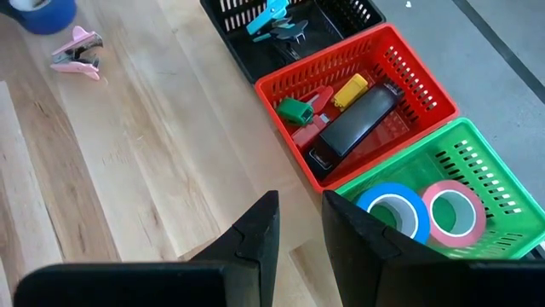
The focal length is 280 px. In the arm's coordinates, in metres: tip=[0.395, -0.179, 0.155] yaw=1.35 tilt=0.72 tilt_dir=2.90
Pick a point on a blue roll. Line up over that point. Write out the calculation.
Blue roll: pixel (390, 194)
Spot straight below the gripper: (285, 234)
Offset right in the image ≈ 0.081 m
Offset up in the image ≈ 0.026 m
Image right, in the arm's axes = (cos(yaw), sin(yaw)) = (cos(1.35), sin(1.35)) = (0.219, 0.976)
Image up, in the arm's axes = (-sin(yaw), cos(yaw)) = (-0.976, 0.219)
Move = offset right × image right + offset up × image up = 0.081 × (0.219, 0.976) + 0.026 × (-0.976, 0.219) = (-0.008, 0.085) m
New position = tip + move = (0.395, -0.179) + (-0.008, 0.085) = (0.387, -0.094) m
Distance to move = √((-0.008)² + 0.085²) = 0.085 m
Lined up before moving (within 0.02 m)? 0.085 ≥ 0.02, so no
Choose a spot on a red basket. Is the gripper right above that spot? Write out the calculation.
Red basket: pixel (375, 55)
Spot straight below the gripper: (285, 234)
Offset right in the image ≈ 0.095 m
Offset up in the image ≈ 0.179 m
Image right, in the arm's axes = (cos(yaw), sin(yaw)) = (cos(1.35), sin(1.35)) = (0.219, 0.976)
Image up, in the arm's axes = (-sin(yaw), cos(yaw)) = (-0.976, 0.219)
Move = offset right × image right + offset up × image up = 0.095 × (0.219, 0.976) + 0.179 × (-0.976, 0.219) = (-0.154, 0.132) m
New position = tip + move = (0.395, -0.179) + (-0.154, 0.132) = (0.241, -0.047) m
Distance to move = √((-0.154)² + 0.132²) = 0.203 m
Lined up (within 0.02 m)? 0.203 ≥ 0.02, so no
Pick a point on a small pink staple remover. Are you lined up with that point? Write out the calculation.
Small pink staple remover: pixel (69, 60)
Spot straight below the gripper: (285, 234)
Offset right in the image ≈ -0.229 m
Offset up in the image ≈ 0.171 m
Image right, in the arm's axes = (cos(yaw), sin(yaw)) = (cos(1.35), sin(1.35)) = (0.219, 0.976)
Image up, in the arm's axes = (-sin(yaw), cos(yaw)) = (-0.976, 0.219)
Move = offset right × image right + offset up × image up = -0.229 × (0.219, 0.976) + 0.171 × (-0.976, 0.219) = (-0.217, -0.186) m
New position = tip + move = (0.395, -0.179) + (-0.217, -0.186) = (0.178, -0.365) m
Distance to move = √((-0.217)² + (-0.186)²) = 0.286 m
Lined up (within 0.02 m)? 0.286 ≥ 0.02, so no
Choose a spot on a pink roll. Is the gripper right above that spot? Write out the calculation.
Pink roll: pixel (464, 234)
Spot straight below the gripper: (285, 234)
Offset right in the image ≈ 0.153 m
Offset up in the image ≈ -0.002 m
Image right, in the arm's axes = (cos(yaw), sin(yaw)) = (cos(1.35), sin(1.35)) = (0.219, 0.976)
Image up, in the arm's axes = (-sin(yaw), cos(yaw)) = (-0.976, 0.219)
Move = offset right × image right + offset up × image up = 0.153 × (0.219, 0.976) + (-0.002) × (-0.976, 0.219) = (0.035, 0.149) m
New position = tip + move = (0.395, -0.179) + (0.035, 0.149) = (0.430, -0.030) m
Distance to move = √(0.035² + 0.149²) = 0.153 m
Lined up (within 0.02 m)? 0.153 ≥ 0.02, so no
